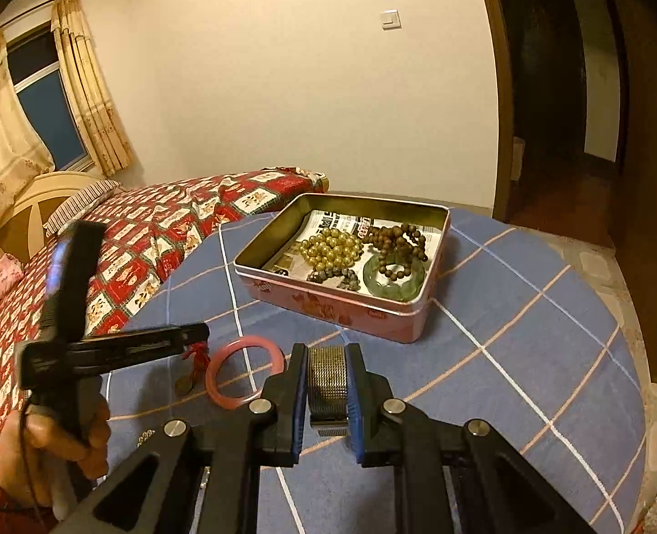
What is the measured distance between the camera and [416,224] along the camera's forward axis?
1.046 feet

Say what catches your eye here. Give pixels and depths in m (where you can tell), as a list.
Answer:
- green bangle (396, 280)
- red patterned quilt (139, 248): 0.481 m
- dark doorway (562, 102)
- silver mesh band (328, 376)
- blue checked tablecloth (526, 353): 0.179 m
- pink tin box (343, 312): 0.236 m

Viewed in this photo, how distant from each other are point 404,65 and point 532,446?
134.8 cm

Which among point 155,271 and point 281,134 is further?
point 281,134

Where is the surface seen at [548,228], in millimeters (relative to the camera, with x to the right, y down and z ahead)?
(1198, -227, 1170)

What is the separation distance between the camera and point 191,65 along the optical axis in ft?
4.481

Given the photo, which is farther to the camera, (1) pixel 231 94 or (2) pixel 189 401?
(1) pixel 231 94

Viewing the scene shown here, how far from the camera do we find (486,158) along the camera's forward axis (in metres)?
1.084

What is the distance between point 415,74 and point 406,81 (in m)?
0.055

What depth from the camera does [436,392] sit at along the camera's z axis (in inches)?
7.17

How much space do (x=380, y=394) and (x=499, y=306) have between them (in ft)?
0.655

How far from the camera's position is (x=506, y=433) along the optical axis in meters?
0.139

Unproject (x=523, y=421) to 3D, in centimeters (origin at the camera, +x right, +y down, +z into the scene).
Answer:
(14.0, 10.7, 14.0)

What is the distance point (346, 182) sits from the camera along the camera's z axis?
1551mm

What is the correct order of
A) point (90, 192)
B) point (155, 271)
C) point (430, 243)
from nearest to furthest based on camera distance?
point (430, 243) → point (155, 271) → point (90, 192)

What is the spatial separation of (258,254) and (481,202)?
129.5cm

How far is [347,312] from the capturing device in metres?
0.234

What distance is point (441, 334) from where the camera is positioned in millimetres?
221
